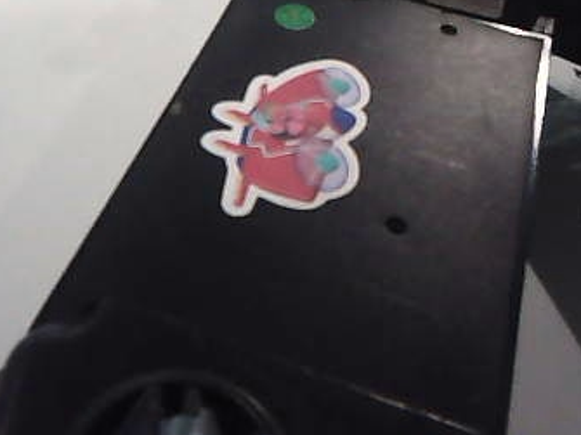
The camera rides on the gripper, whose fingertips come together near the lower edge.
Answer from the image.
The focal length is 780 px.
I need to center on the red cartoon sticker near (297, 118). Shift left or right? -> Right, I think.
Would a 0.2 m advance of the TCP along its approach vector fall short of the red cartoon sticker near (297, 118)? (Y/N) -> N
